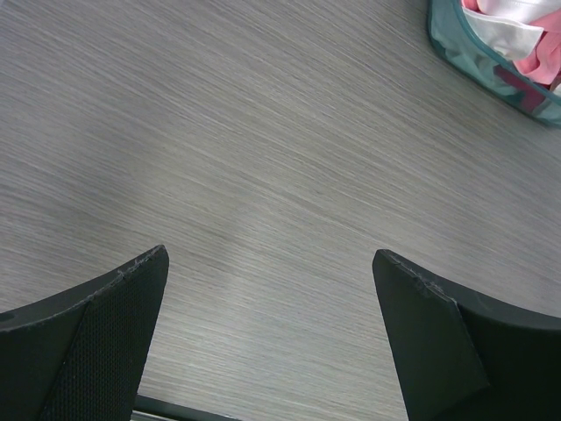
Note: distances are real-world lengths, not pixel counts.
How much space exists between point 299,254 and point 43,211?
0.795ft

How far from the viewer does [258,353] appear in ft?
1.138

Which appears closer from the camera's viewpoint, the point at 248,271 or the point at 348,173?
the point at 248,271

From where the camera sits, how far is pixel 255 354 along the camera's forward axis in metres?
0.346

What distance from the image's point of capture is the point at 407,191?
42.6 centimetres

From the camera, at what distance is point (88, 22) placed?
0.321 metres

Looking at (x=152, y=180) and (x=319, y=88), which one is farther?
(x=319, y=88)

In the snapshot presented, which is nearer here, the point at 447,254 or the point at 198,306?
the point at 198,306

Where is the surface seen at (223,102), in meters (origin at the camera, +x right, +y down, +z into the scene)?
(-0.061, -0.115, 0.357)

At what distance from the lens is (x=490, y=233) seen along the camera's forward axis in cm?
46.6

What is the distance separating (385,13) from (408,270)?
17.14 inches

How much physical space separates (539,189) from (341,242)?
346 mm

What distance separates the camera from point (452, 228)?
1.459 ft

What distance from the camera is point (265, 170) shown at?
0.366 metres

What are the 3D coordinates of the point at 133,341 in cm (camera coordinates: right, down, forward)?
(-4.8, 4.2, 11.1)

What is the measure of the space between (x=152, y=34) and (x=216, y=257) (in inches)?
9.07

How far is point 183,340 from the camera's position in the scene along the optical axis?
1.064ft

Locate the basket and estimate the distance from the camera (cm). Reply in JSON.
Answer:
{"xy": [478, 66], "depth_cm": 43.4}
